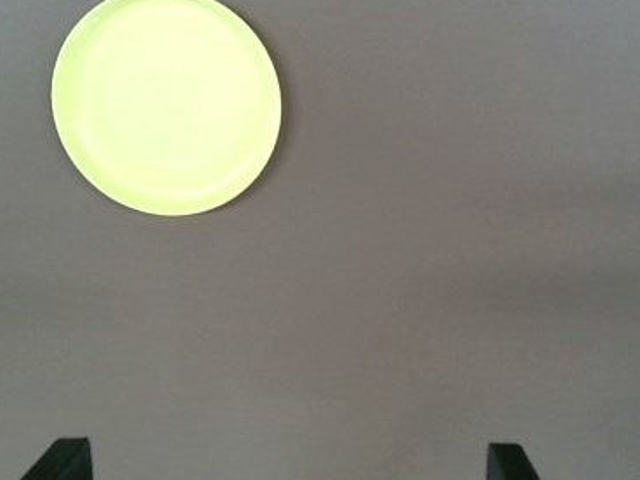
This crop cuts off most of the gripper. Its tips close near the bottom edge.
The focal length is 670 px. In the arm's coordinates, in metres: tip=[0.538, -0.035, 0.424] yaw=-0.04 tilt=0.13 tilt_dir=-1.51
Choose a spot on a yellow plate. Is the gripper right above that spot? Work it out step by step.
Yellow plate: pixel (165, 84)
Where the gripper would land: (317, 167)
Offset right in the image: about -0.123 m
Offset up in the image: about 0.072 m
Image right, in the arm's axes = (cos(yaw), sin(yaw)) = (cos(-0.04), sin(-0.04)) = (0.999, -0.040)
Image up, in the arm's axes = (-sin(yaw), cos(yaw)) = (0.040, 0.999)
Move = offset right * image right + offset up * image up = -0.123 * (0.999, -0.040) + 0.072 * (0.040, 0.999) = (-0.120, 0.077) m
Target = tip + move = (0.538, -0.035) + (-0.120, 0.077) = (0.418, 0.042) m
Length of the move = sqrt((-0.120)^2 + 0.077^2) = 0.143 m
Lined up (within 0.02 m)? 0.143 >= 0.02, so no
